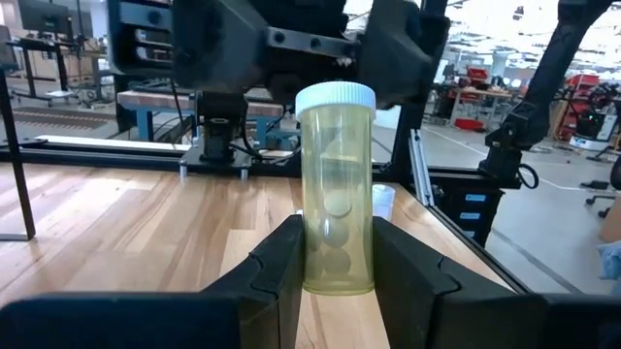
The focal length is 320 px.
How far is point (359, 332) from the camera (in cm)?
26.3
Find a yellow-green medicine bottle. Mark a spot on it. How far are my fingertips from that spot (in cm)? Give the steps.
Where the fingertips would meet: at (341, 232), depth: about 11.0 cm
Yellow-green medicine bottle: at (336, 184), depth: about 9.3 cm
Ahead = object depth - fingertip depth = 9.3 - 11.0 = -1.7 cm
Right of the fingertips: about -0.3 cm
Down from the fingertips: about -1.7 cm
Straight-line distance = sqrt(ahead^2 + right^2 + down^2) = sqrt((-1.7)^2 + (-0.3)^2 + (-1.7)^2) = 2.4 cm
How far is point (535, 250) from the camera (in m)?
2.159
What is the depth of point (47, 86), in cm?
395.9
